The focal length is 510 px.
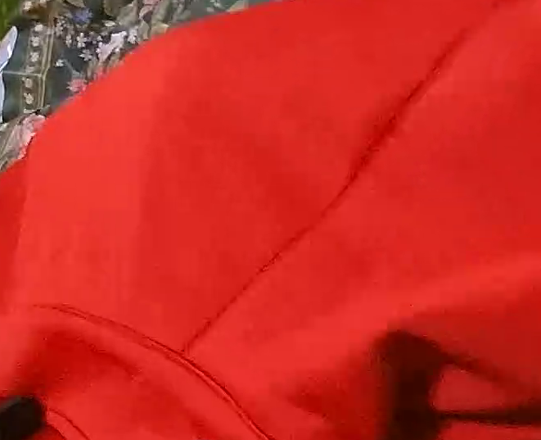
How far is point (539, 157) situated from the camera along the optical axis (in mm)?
103

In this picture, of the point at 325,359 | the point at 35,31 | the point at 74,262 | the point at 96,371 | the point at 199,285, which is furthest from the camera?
the point at 35,31

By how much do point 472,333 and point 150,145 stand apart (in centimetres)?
13.0

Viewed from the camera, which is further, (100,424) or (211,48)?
(211,48)

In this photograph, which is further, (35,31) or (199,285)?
(35,31)

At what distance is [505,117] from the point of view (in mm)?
110

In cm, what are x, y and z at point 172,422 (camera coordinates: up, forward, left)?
(-5.5, 13.4, 3.0)

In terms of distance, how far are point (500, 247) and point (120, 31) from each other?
0.484m

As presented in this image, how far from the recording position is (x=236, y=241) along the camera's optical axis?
0.141m

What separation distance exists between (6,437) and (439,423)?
0.546 ft

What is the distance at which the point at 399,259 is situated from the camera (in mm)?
110

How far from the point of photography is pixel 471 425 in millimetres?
102

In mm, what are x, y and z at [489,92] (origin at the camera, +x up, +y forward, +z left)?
(34, 114, -52)

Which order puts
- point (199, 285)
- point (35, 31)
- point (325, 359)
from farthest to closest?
point (35, 31)
point (199, 285)
point (325, 359)

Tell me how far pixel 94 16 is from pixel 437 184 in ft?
1.575

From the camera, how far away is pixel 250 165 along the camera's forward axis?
0.147m

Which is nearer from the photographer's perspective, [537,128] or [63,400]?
[537,128]

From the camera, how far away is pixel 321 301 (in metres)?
0.115

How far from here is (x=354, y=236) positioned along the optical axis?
0.119 m

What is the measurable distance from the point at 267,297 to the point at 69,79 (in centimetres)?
48.2

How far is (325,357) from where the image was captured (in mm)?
100

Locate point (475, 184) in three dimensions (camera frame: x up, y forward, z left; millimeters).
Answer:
(9, 109, -46)

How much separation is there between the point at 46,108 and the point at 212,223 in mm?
448
